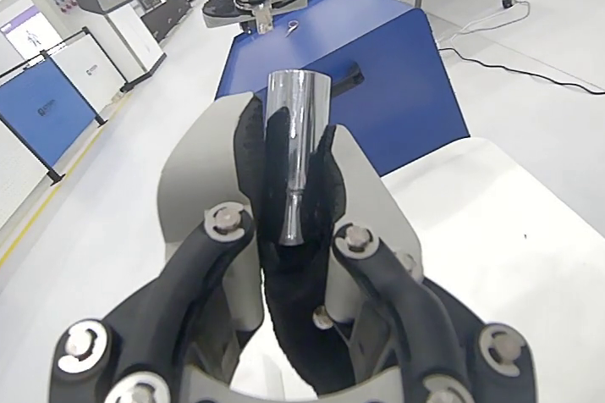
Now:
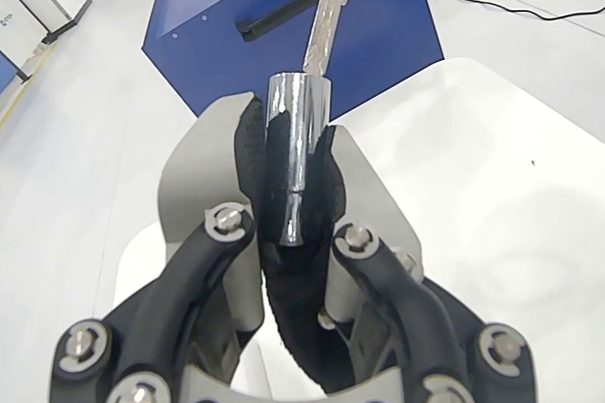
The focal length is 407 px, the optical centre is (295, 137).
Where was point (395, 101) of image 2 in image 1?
[417, 173]
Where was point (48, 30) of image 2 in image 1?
[126, 80]
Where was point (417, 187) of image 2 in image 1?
[425, 250]
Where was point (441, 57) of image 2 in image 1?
[465, 133]
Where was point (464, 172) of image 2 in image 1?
[466, 240]
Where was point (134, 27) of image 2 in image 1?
[205, 81]
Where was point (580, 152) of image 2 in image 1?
[563, 230]
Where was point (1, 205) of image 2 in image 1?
[69, 236]
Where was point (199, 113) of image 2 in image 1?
hidden
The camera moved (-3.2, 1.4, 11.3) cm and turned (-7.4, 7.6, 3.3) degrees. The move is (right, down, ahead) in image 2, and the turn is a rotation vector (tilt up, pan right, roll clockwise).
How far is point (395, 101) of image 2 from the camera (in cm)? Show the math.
Match in image 1: (417, 173)
Lens distortion: small
Corrected for the turn = (417, 173) rotated by (7.4, -7.6, -3.3) degrees = (360, 115)
Disparity in x = 360 − 395 = -35 px
Pixels from centre = 360 − 295 = 65 px
Depth = (focal length × move right − pixels from centre × move ahead) / disparity = (407 × (-3.2) − 65 × 11.3) / (-35) = (-1302.4 − 734.5) / (-35) = -2036.9 / (-35) = 58.2 cm
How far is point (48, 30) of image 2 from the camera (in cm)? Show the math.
Match in image 1: (126, 80)
Lens distortion: too large to triangulate
Depth by eye ≈ 571.8 cm
